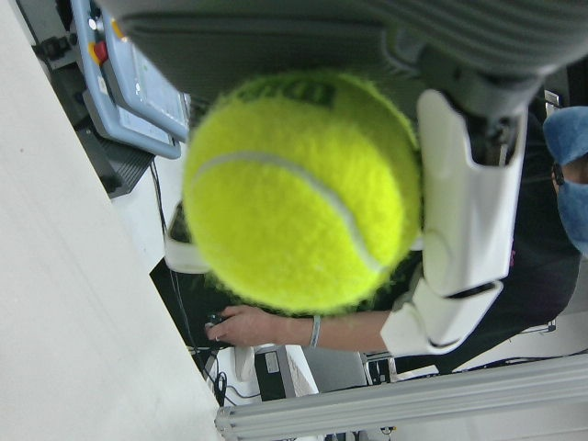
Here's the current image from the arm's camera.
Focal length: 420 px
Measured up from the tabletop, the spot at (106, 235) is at 0.0 cm.
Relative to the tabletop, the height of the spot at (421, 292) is 38.7 cm.
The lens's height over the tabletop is 38.7 cm.
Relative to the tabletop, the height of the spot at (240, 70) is 36.4 cm.
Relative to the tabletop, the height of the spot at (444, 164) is 39.8 cm.
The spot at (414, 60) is 39.6 cm above the tabletop.
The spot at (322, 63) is 38.0 cm above the tabletop.
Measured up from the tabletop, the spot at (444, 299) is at 39.2 cm.
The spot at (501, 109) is 40.8 cm above the tabletop.
